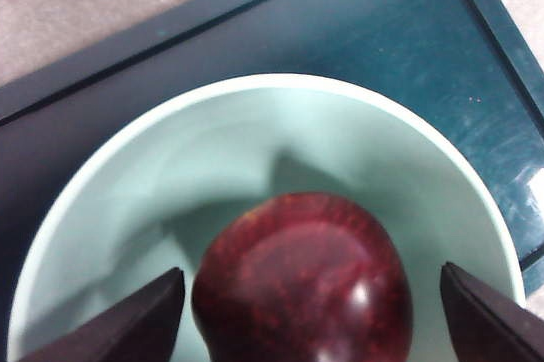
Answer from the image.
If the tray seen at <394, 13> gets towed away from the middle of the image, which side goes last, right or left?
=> Left.
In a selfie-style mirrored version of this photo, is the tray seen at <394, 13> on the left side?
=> Yes.
